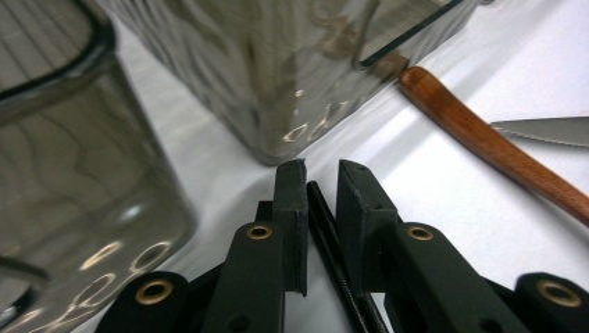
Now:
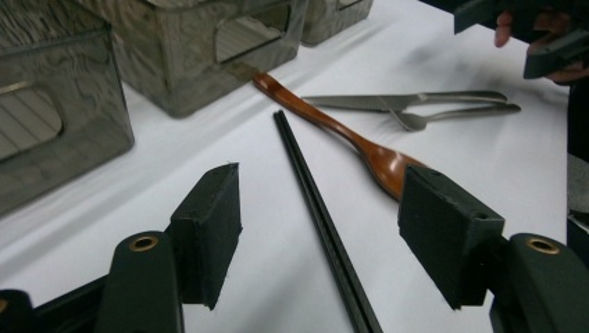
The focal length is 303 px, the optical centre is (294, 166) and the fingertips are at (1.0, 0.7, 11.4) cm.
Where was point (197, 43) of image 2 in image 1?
[334, 40]
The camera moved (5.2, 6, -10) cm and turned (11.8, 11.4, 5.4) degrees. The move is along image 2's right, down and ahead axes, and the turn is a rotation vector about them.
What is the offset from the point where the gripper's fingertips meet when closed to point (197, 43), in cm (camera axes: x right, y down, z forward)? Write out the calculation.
Same point in image 1: (334, 40)
Lens distortion: small
With the camera's turn undone = (334, 40) rotated by (-11.8, -11.4, -5.4) degrees = (264, 108)
Disparity in x = 264 - 197 = 67 px
Pixels from centre = 264 - 294 = -30 px
Depth = (focal length · move right - pixels from centre · move ahead) / disparity = (303 · 5.2 - (-30) · (-10)) / 67 = (1575.6 - 300) / 67 = 1275.6 / 67 = 19.0 cm
Right of the camera = (x - centre x) · depth / focal length = (197 - 294) · 19.0 / 303 = -6.1 cm
Down from the camera = (y - centre y) · depth / focal length = (43 - 166) · 19.0 / 303 = -7.7 cm
From the fingertips = (right, down, depth) - fingertips = (-6.1, -7.7, 19.0) - (1.0, 0.7, 11.4) = (-7.1, -8.4, 7.6) cm
Would the fingertips close on that exact spot? no
